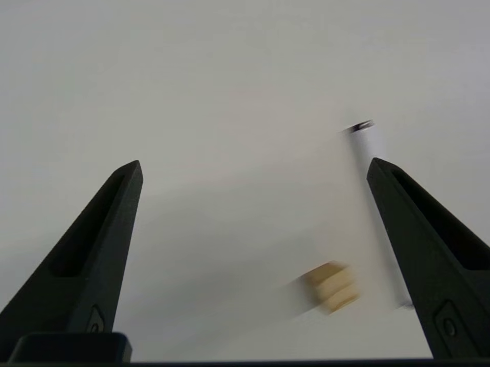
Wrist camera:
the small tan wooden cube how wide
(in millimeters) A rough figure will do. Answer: 30 millimeters
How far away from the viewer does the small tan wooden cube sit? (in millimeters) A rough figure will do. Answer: 235 millimeters
